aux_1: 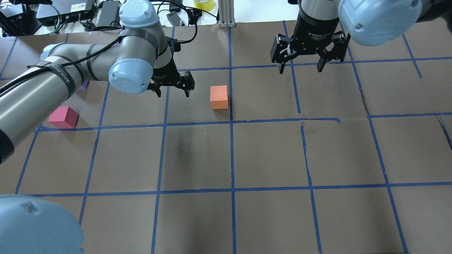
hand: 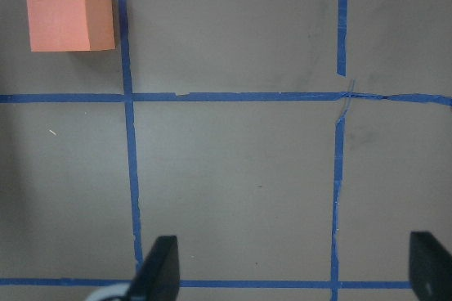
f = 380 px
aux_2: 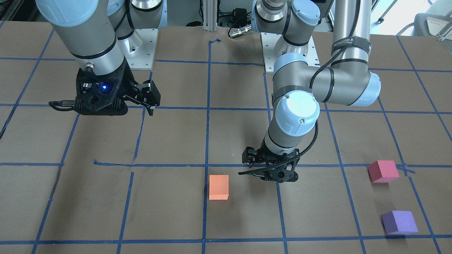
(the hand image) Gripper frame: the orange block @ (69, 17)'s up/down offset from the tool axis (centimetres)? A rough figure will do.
up 12 centimeters

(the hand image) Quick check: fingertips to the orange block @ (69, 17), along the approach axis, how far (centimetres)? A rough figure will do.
about 22 centimeters

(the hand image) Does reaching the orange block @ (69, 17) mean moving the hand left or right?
left

